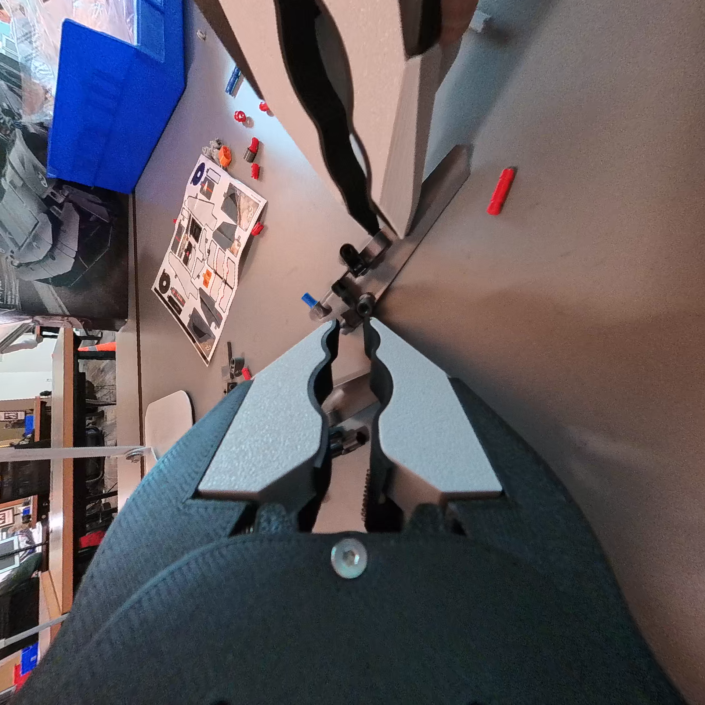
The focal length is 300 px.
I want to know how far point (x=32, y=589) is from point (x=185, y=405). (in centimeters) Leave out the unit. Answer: 334.4
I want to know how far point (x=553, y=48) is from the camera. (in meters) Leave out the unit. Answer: 0.103
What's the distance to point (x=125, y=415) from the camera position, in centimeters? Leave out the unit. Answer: 50.7
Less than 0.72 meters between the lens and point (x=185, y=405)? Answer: Yep.
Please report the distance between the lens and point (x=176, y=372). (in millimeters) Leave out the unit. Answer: 344
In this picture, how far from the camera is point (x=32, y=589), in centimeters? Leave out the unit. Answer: 218.8
